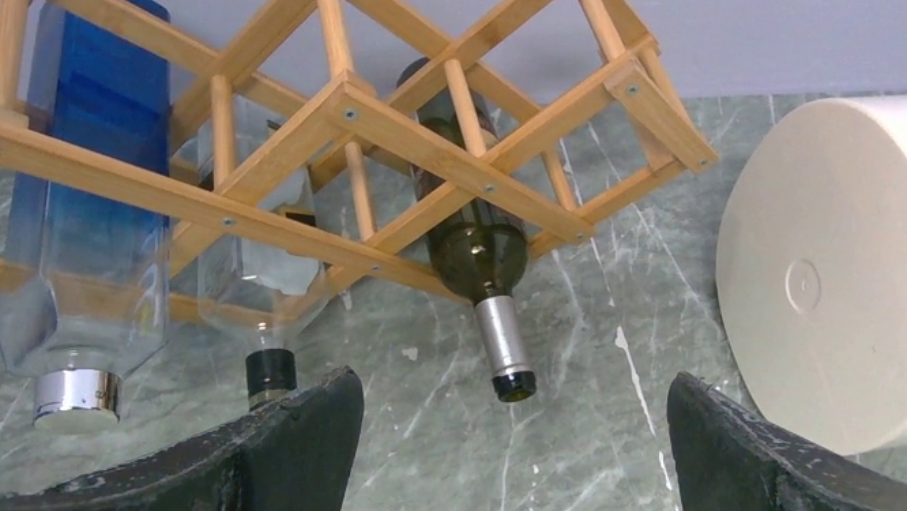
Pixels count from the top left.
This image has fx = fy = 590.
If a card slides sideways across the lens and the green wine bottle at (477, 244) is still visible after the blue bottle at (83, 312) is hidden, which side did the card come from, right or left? left
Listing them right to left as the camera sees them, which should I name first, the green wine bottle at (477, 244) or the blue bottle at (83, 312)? the green wine bottle
